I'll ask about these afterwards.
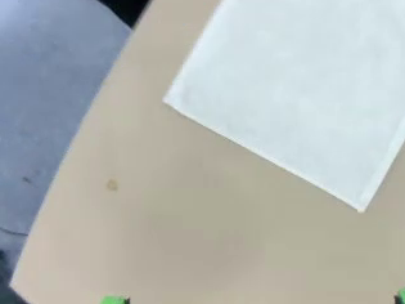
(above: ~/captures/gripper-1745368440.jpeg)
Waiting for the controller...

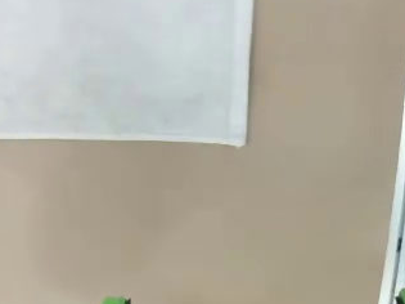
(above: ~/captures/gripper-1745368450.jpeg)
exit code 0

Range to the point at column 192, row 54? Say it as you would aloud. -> forty-four centimetres
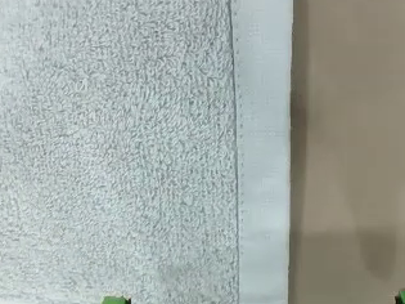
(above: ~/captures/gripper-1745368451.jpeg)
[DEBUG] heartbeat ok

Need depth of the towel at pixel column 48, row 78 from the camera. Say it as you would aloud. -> fourteen centimetres
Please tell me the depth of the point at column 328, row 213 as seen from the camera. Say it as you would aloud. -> fourteen centimetres
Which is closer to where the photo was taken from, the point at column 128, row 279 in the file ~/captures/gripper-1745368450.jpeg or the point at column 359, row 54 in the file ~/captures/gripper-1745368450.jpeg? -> the point at column 359, row 54 in the file ~/captures/gripper-1745368450.jpeg
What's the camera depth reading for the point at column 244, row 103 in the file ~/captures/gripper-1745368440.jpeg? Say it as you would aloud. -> sixty-seven centimetres
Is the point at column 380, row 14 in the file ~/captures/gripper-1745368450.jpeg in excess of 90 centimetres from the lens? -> no
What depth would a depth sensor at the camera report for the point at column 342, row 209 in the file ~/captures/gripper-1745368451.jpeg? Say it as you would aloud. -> fourteen centimetres
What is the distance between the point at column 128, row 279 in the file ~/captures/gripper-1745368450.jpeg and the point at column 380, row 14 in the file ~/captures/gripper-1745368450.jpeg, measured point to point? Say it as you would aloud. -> thirty-eight centimetres
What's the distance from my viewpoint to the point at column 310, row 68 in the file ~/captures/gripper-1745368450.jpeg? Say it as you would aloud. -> forty-two centimetres
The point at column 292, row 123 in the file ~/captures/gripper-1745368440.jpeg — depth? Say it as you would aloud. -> sixty-four centimetres
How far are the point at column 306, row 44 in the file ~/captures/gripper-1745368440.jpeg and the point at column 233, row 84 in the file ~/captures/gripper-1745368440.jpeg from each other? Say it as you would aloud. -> twelve centimetres
